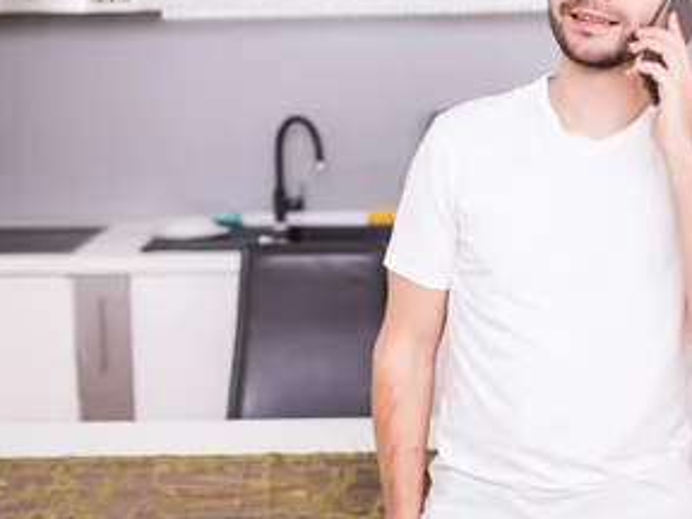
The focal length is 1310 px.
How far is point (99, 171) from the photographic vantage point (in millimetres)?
4041

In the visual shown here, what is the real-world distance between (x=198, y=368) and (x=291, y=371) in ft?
2.80

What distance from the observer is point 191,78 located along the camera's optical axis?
3986 mm

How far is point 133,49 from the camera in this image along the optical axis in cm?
398

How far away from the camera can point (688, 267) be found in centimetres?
144

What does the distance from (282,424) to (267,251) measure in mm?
487

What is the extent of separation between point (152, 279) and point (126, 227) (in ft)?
1.72

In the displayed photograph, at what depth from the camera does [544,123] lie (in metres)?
1.55

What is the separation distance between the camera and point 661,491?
4.96 feet

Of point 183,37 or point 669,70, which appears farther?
point 183,37

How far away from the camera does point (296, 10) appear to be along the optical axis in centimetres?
359

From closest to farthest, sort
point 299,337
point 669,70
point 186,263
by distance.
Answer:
1. point 669,70
2. point 299,337
3. point 186,263

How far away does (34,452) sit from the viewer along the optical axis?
7.41 ft

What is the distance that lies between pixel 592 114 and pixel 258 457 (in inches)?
36.8

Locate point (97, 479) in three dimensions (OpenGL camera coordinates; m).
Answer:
(-0.40, -0.35, -2.11)

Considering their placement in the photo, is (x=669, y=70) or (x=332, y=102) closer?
(x=669, y=70)

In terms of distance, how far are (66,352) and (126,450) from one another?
4.30ft

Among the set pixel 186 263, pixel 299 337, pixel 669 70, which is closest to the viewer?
pixel 669 70

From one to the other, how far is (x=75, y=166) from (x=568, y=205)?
276cm

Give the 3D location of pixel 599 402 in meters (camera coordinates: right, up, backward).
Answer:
(0.29, -0.16, -1.50)

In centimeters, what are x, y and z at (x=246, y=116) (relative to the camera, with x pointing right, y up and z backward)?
(-31, 44, -400)

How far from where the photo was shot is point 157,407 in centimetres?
355
